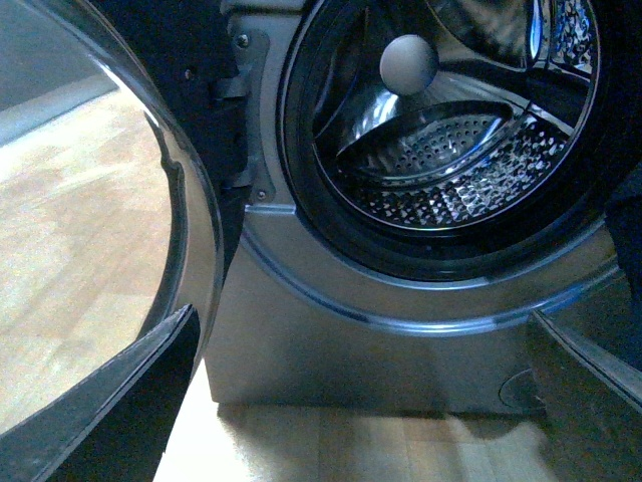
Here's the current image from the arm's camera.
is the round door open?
Yes, the door is swung open to the left.
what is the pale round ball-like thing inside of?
the perforated metal drum
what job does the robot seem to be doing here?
loading or unloading a washing machine
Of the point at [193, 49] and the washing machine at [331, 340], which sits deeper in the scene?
the washing machine at [331, 340]
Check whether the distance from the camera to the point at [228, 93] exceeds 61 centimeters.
no
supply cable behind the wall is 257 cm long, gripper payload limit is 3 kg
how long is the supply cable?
The supply cable is 257 cm long.
